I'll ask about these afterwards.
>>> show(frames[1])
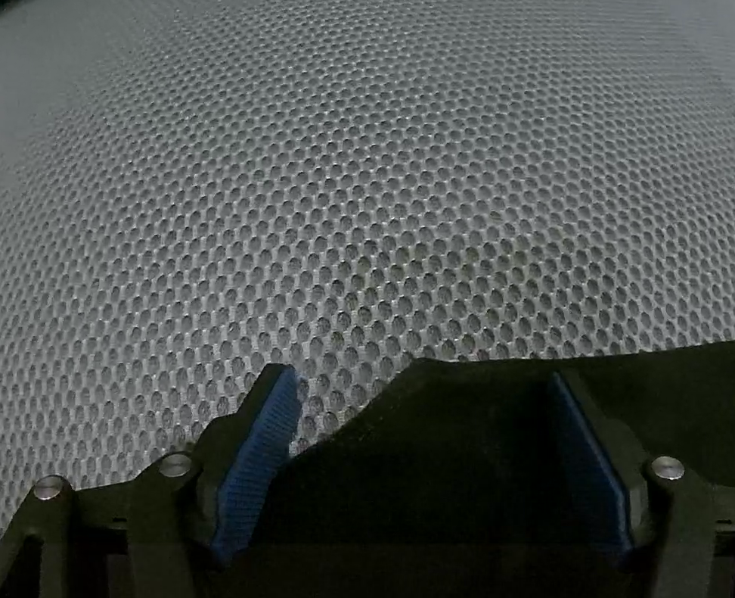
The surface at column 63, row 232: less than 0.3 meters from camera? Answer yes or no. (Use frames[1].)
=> yes
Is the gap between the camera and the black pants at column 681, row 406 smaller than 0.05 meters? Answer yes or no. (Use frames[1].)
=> no
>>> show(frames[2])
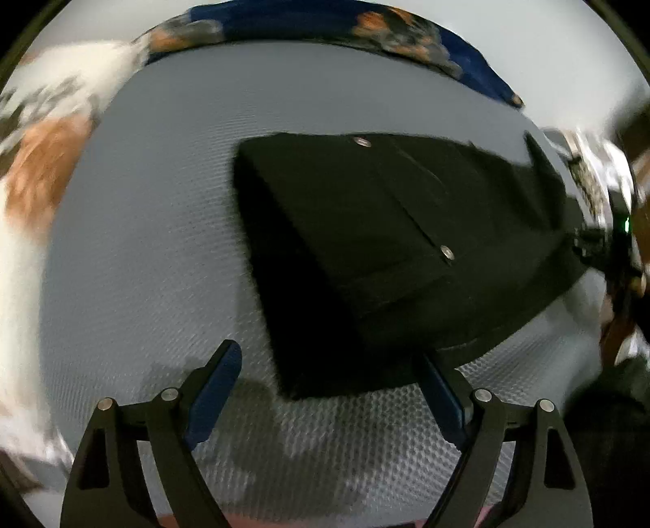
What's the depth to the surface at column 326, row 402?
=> ~0.157 meters
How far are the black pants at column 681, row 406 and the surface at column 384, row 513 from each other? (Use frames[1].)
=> ~0.090 meters
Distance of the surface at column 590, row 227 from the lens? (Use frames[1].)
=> ~0.141 meters
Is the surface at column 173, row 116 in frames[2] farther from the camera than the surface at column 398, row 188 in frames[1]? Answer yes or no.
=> yes
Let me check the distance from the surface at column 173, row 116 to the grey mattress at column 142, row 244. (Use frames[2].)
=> ~0.174 meters
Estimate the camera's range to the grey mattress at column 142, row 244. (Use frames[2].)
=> ~0.164 meters
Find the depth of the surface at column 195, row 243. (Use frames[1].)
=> ~0.143 meters
